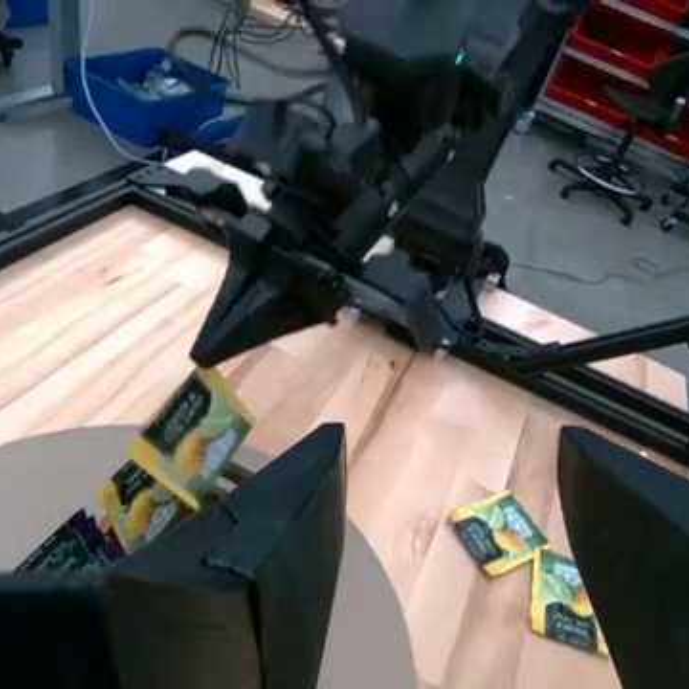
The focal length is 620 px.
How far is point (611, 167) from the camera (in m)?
3.92
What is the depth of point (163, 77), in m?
2.84
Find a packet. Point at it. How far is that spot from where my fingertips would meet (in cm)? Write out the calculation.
Where the fingertips would meet: pixel (456, 458), depth ≈ 11.0 cm
Packet: pixel (498, 533), depth ≈ 53.2 cm
Forward = object depth - fingertip depth = 53.2 - 11.0 = 42.2 cm
Right of the fingertips ≈ 7.5 cm
Down from the fingertips ≈ 13.8 cm
Straight-line distance = sqrt(forward^2 + right^2 + down^2) = sqrt(42.2^2 + 7.5^2 + 13.8^2) = 45.0 cm
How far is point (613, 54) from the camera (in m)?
3.83
